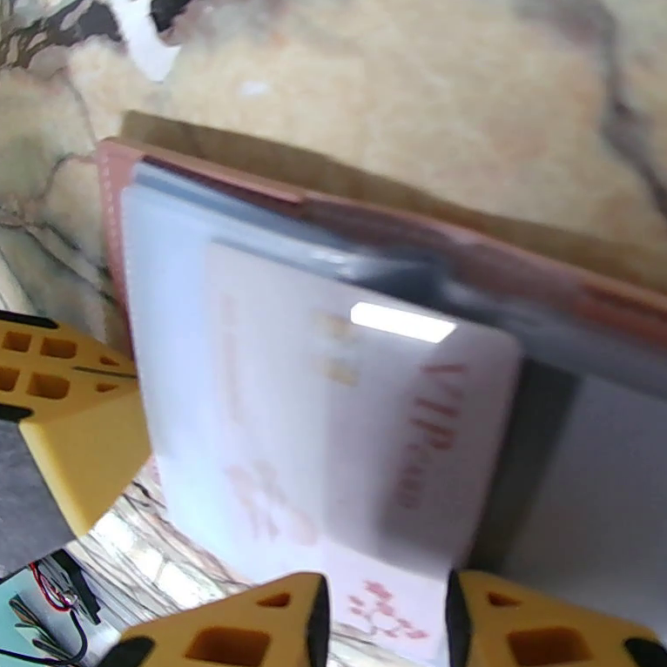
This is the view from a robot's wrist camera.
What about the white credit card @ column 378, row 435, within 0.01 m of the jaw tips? no
